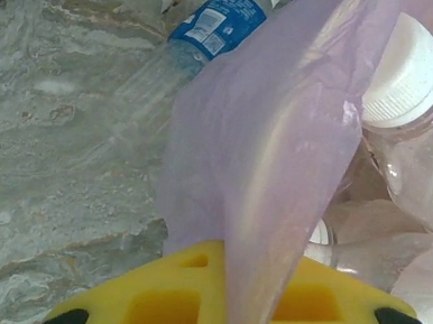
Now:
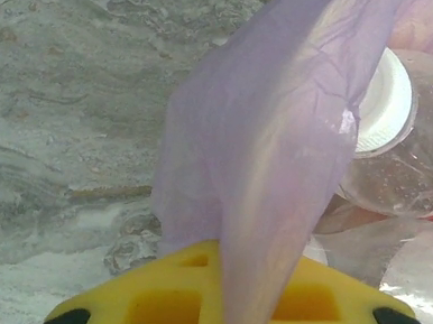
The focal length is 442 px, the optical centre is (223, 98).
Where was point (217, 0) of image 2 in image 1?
[29, 40]
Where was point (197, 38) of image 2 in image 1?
[16, 90]
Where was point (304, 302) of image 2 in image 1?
on the gripper
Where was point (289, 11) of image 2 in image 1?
moved
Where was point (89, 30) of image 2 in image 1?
out of view
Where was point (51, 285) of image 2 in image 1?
out of view
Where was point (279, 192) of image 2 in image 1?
moved
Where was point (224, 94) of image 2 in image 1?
moved
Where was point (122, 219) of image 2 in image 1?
out of view
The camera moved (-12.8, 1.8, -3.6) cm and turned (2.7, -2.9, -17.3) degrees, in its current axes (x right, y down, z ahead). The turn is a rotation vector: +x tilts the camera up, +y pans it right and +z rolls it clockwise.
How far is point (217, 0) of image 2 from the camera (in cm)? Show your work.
Same point in image 1: (29, 40)
Lens distortion: small
Corrected for the turn = (29, 40) rotated by (-2.7, 2.9, 17.3) degrees = (78, 12)
Shift in x = 78 − 217 = -139 px
Pixels from centre = 78 − 223 = -145 px
Depth = (focal length × move right − pixels from centre × move ahead) ÷ shift = (442 × (-12.8) − (-145) × (-3.6)) ÷ (-139) = (-5657.6 − 522) ÷ (-139) = -6179.6 ÷ (-139) = 44.5 cm
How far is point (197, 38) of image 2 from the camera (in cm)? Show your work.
Same point in image 1: (16, 90)
Lens distortion: small
Corrected for the turn = (16, 90) rotated by (-2.7, 2.9, 17.3) degrees = (51, 54)
Shift in x = 51 − 197 = -146 px
Pixels from centre = 51 − 223 = -172 px
Depth = (focal length × move right − pixels from centre × move ahead) ÷ shift = (442 × (-12.8) − (-172) × (-3.6)) ÷ (-146) = (-5657.6 − 619.2) ÷ (-146) = -6276.8 ÷ (-146) = 43.0 cm
